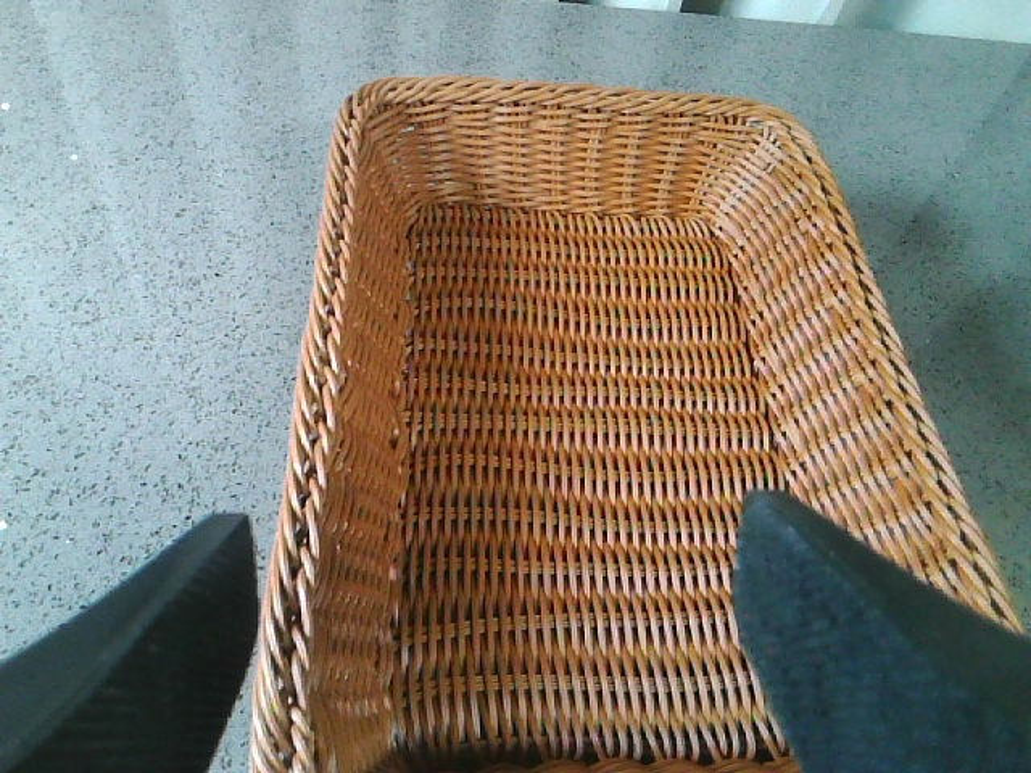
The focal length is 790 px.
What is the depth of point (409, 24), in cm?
54.3
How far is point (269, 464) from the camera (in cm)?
33.9
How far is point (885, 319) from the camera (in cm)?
33.6
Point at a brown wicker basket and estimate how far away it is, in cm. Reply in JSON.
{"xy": [600, 321], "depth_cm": 38.9}
